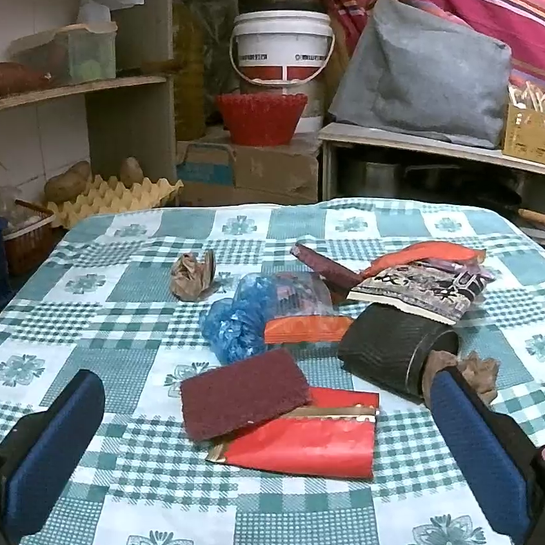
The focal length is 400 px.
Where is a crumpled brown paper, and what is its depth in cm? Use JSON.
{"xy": [195, 274], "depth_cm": 38.7}
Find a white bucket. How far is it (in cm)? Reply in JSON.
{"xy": [280, 47], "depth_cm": 99.8}
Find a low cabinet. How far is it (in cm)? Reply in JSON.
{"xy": [458, 173], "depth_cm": 109.8}
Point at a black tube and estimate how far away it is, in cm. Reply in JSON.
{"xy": [394, 358], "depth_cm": 26.3}
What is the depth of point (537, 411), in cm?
23.7
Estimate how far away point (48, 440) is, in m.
0.07
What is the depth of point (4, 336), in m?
0.33
